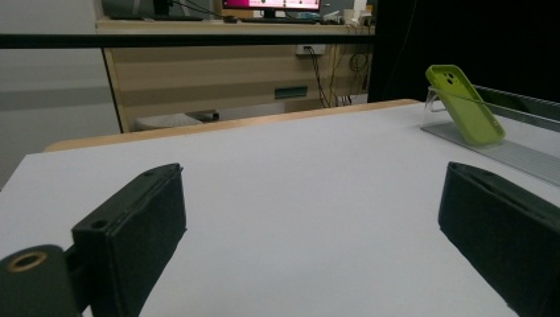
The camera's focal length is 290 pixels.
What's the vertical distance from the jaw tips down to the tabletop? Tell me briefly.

The fingertips are 11.4 cm off the tabletop.

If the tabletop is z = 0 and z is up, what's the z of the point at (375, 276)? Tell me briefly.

Measured up from the tabletop, the point at (375, 276) is at 0.0 cm.

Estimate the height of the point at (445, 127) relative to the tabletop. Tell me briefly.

Relative to the tabletop, the height of the point at (445, 127) is 1.9 cm.

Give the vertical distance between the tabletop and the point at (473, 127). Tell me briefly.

Measured up from the tabletop, the point at (473, 127) is at 3.4 cm.

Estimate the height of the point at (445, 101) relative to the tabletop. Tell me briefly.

Relative to the tabletop, the height of the point at (445, 101) is 6.1 cm.

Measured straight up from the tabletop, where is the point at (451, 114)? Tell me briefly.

Measured up from the tabletop, the point at (451, 114) is at 4.4 cm.

